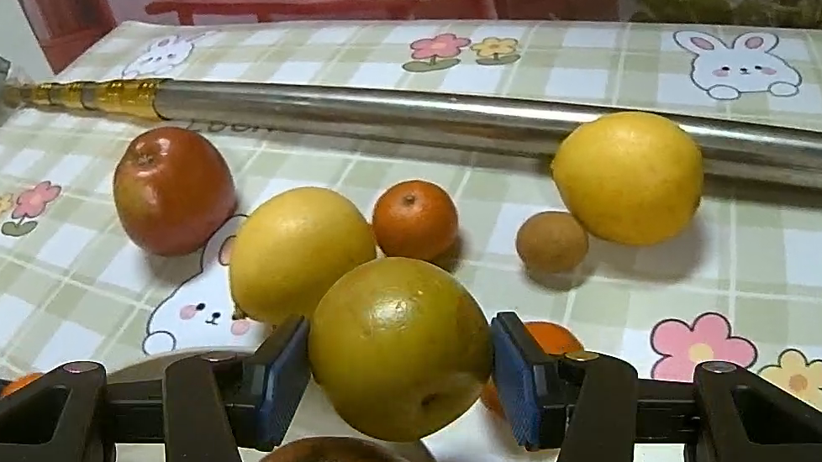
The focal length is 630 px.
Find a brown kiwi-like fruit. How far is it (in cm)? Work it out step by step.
Position in the image: (553, 244)
Opposite edges: (515, 242), (588, 242)
Span in pixels = 588 - 515 = 73 px
Actual span ≈ 2.9 cm
Depth = focal length × actual span / span in pixels = 630 × 2.9 / 73 = 25.0 cm
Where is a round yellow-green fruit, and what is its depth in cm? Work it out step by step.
Position in the image: (305, 236)
Opposite edges: (237, 307), (349, 200)
Span in pixels = √((349 - 237)² + (307 - 200)²) = 155 px
Actual span ≈ 6.1 cm
Depth = focal length × actual span / span in pixels = 630 × 6.1 / 155 = 24.8 cm
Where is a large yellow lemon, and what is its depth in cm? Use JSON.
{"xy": [628, 175], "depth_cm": 22.4}
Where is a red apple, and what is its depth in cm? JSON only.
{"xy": [175, 194], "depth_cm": 28.5}
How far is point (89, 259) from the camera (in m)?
0.323
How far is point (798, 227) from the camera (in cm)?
23.5
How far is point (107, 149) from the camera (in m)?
0.413
